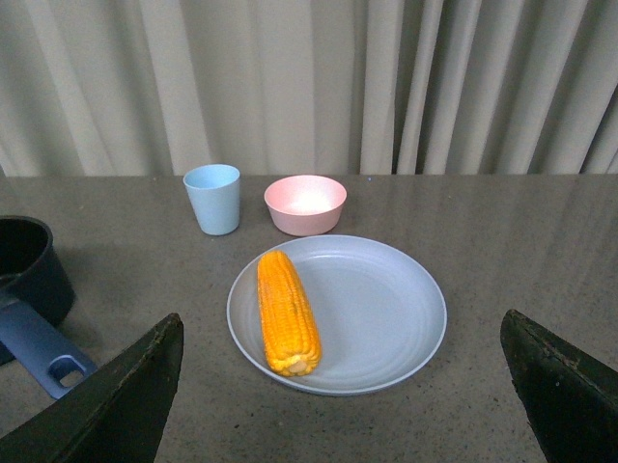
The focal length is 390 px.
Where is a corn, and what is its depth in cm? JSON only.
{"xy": [293, 347], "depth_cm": 33.1}
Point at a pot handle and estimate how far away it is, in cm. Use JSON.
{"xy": [40, 347], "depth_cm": 27.3}
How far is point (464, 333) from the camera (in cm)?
39.6
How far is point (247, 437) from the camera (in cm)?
30.7
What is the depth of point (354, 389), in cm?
32.2
